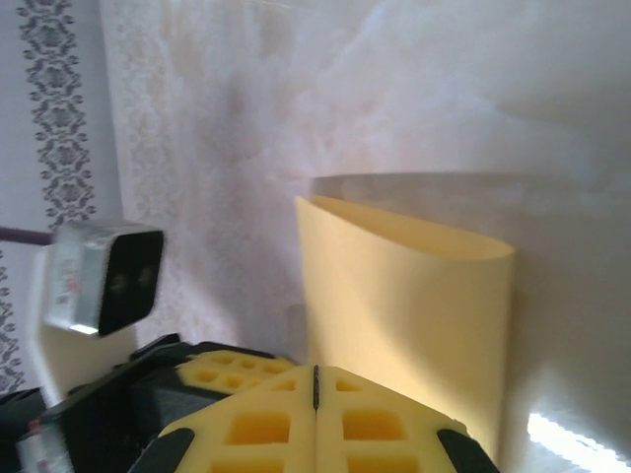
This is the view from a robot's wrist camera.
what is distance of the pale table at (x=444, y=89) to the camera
I'd estimate 10.1cm.
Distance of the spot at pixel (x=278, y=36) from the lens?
Its depth is about 16.4cm.
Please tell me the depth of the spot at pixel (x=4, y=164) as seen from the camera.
It's 57.7cm away.
